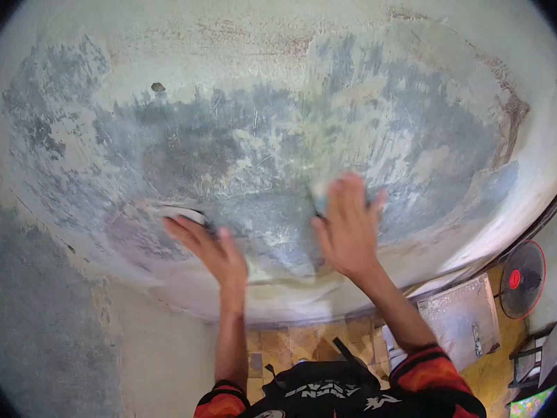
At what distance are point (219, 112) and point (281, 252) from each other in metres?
0.323

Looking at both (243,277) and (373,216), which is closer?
(373,216)

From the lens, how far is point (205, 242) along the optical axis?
335 mm

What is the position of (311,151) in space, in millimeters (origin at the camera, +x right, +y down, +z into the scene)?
(37, -65, 236)

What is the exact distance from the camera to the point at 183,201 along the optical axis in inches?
11.57

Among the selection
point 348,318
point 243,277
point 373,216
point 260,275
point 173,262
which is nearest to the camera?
point 373,216

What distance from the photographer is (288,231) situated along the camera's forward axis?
37.7cm

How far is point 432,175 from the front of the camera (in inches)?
10.73

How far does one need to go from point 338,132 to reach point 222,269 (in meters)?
0.274

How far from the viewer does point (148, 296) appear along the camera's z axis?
29.59 inches

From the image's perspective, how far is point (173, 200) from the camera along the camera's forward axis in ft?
0.951

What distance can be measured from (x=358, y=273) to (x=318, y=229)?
9.8 cm

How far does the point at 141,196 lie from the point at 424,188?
1.496 feet

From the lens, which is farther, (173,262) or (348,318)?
(348,318)

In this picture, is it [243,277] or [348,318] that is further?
[348,318]

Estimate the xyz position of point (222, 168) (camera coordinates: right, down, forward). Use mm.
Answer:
(-67, -49, 249)

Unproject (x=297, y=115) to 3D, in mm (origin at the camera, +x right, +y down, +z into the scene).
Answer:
(19, -93, 197)

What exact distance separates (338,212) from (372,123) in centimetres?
13.5

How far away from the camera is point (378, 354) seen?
1.194 meters

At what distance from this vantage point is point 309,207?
32.2 cm

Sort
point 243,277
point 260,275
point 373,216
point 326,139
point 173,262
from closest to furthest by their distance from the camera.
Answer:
point 326,139 < point 373,216 < point 243,277 < point 173,262 < point 260,275

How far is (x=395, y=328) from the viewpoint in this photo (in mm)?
305

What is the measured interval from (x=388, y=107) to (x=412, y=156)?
0.093m
